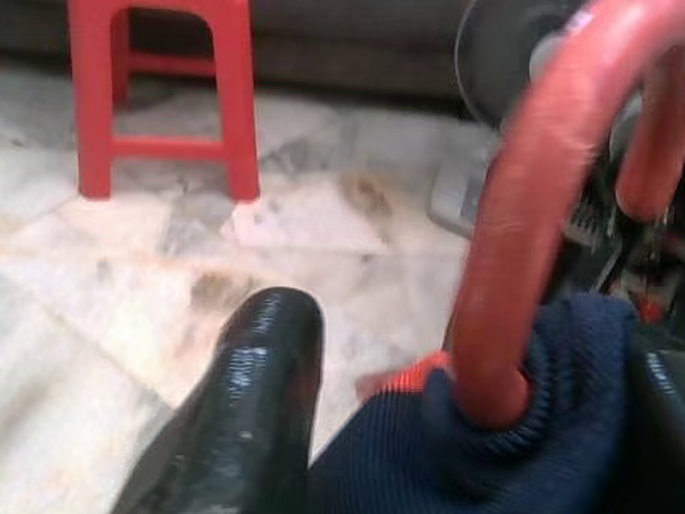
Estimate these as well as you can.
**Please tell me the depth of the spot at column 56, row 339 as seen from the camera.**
Approximately 90.6 centimetres.

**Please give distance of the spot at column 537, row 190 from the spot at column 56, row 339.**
Approximately 95.6 centimetres.

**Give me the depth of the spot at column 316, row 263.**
I'd say 109.3 centimetres.

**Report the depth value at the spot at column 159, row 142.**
104.3 centimetres.

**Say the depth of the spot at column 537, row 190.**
Depth: 6.2 centimetres.

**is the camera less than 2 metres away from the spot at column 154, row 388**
Yes

